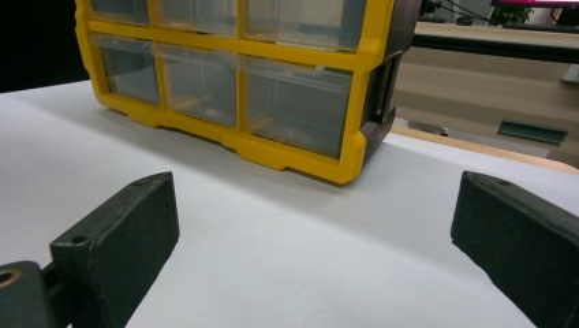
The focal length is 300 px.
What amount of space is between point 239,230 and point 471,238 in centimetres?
16.4

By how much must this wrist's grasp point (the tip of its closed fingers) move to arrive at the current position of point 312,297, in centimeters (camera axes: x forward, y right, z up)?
(6.3, 0.5, -7.3)

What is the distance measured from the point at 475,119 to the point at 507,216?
137.3cm

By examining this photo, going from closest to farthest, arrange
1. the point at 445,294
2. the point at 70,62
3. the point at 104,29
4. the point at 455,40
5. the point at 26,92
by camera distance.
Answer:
the point at 445,294 < the point at 104,29 < the point at 26,92 < the point at 455,40 < the point at 70,62

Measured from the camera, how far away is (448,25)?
116.1 centimetres

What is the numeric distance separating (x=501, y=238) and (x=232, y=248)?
0.164 m

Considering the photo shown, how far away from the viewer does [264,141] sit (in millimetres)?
309

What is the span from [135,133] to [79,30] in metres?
0.160

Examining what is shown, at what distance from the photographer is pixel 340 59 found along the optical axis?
0.236 meters

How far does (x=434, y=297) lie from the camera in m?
0.179

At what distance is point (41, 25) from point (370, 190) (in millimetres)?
1248

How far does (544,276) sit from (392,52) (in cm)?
22.4

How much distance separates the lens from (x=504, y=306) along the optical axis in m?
0.176

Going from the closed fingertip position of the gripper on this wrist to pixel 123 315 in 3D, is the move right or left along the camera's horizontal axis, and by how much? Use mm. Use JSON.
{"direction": "left", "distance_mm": 46}

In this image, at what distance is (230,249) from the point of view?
206mm

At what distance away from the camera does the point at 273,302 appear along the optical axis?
0.170m

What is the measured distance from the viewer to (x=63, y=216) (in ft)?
0.740

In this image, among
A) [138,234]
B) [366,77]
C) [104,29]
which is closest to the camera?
[138,234]

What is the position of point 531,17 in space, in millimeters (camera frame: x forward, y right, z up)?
(1315, 1083, 653)

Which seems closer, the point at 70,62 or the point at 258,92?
the point at 258,92

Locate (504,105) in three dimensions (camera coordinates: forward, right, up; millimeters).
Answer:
(1159, 848, 227)

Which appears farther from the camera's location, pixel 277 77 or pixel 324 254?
pixel 277 77

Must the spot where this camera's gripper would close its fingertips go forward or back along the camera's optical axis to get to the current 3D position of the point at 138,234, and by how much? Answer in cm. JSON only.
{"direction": "back", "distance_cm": 4.1}

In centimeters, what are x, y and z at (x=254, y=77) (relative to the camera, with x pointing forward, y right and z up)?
(29.2, -3.4, 8.5)

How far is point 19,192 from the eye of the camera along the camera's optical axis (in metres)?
0.250

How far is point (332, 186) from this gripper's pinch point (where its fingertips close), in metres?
0.175

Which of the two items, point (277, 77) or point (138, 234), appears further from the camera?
point (277, 77)
